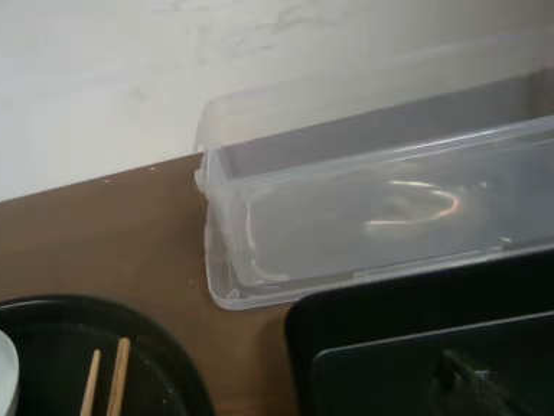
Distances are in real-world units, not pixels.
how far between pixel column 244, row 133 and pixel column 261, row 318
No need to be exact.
Best guess: 20 centimeters.
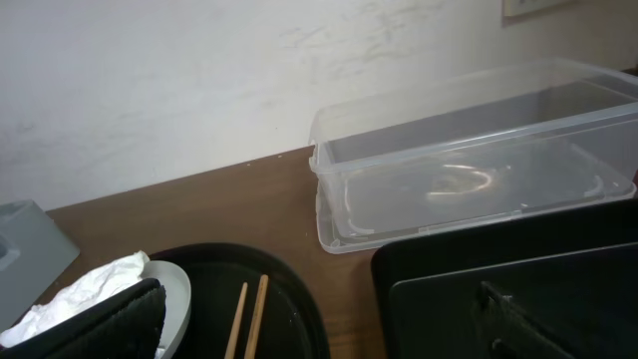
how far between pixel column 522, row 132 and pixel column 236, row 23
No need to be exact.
Best guess: 45 centimeters.
